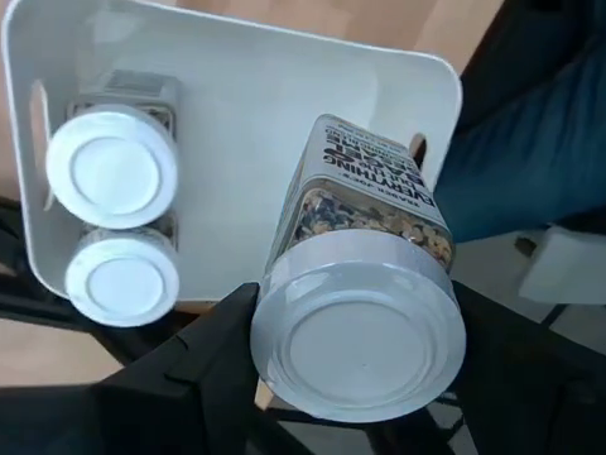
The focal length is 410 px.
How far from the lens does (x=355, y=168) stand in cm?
11.9

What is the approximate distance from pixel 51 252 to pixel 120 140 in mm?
86

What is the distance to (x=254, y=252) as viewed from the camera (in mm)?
308

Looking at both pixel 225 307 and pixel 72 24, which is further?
pixel 72 24

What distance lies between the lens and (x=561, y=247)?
47.7 centimetres

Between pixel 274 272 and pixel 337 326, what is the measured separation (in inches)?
0.69

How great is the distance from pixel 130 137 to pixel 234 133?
0.403 feet

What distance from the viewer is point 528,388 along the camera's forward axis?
0.063 m

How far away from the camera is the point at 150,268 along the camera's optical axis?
16.5 centimetres

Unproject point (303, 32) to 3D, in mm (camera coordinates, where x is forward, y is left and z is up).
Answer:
(241, 0, 115)

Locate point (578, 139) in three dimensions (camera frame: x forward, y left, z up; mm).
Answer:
(567, -386, 123)

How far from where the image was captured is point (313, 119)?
0.887 feet

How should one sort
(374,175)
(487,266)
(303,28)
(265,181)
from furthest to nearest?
1. (487,266)
2. (265,181)
3. (303,28)
4. (374,175)

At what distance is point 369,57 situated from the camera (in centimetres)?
25.8

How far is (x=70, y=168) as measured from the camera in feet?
0.467

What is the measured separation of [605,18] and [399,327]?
0.683 meters

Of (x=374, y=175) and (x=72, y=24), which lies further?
(x=72, y=24)
